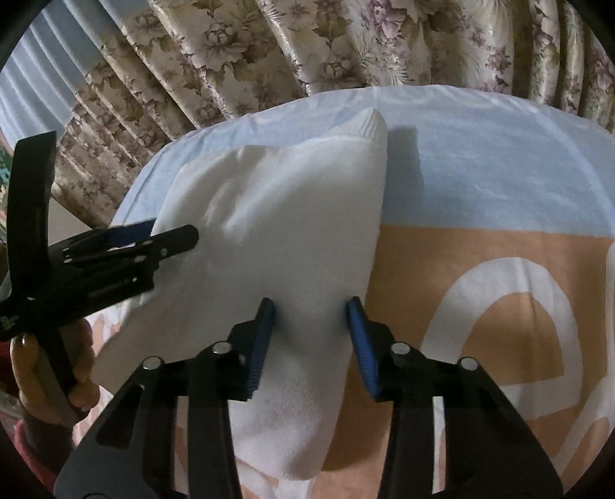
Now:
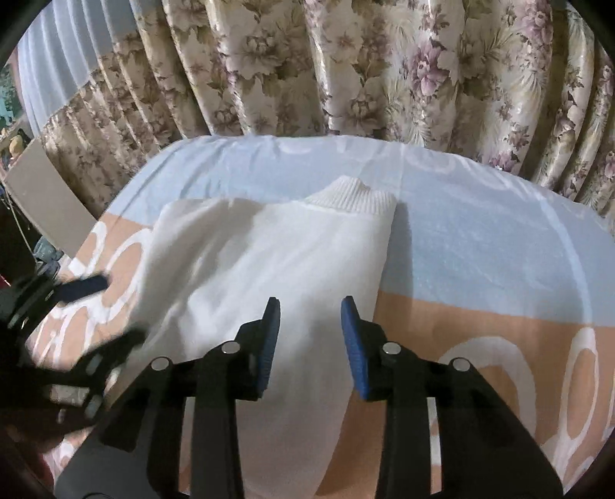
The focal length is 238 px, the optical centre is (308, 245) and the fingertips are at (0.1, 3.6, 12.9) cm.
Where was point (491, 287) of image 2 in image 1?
[498, 204]
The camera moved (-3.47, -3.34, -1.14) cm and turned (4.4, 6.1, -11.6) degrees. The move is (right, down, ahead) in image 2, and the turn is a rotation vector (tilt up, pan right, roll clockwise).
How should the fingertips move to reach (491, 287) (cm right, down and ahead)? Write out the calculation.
Match in image 1: (498, 204)
Lens distortion: too large to triangulate
Estimated depth: about 17.9 cm
Right of the camera: about 18.0 cm
Down from the camera: about 4.2 cm
Offset = (right, down, depth) - fingertips = (18.0, 4.2, 17.9) - (0.1, 3.6, 12.9) = (17.9, 0.6, 5.0) cm
Is that point where the fingertips would close? no
